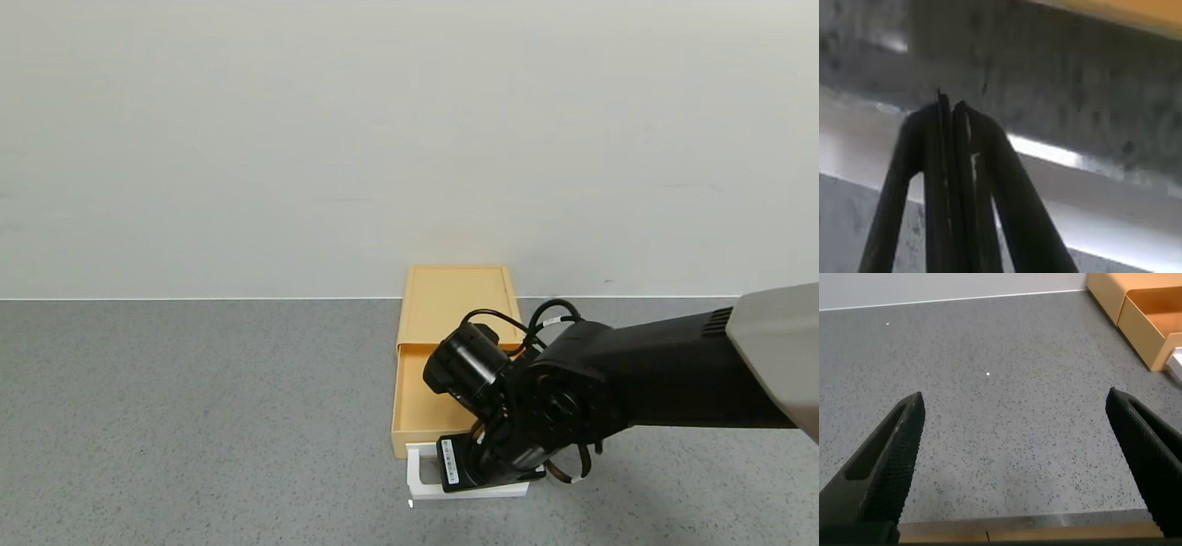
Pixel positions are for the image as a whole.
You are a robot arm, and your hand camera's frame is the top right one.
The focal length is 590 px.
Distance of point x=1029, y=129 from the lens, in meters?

0.153 meters

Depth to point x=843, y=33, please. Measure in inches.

5.7 inches

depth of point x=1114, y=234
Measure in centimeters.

15.2 centimeters

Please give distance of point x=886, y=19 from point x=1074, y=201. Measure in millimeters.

65 millimeters

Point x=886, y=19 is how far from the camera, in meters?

0.143 meters

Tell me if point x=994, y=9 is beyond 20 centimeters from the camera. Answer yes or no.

no

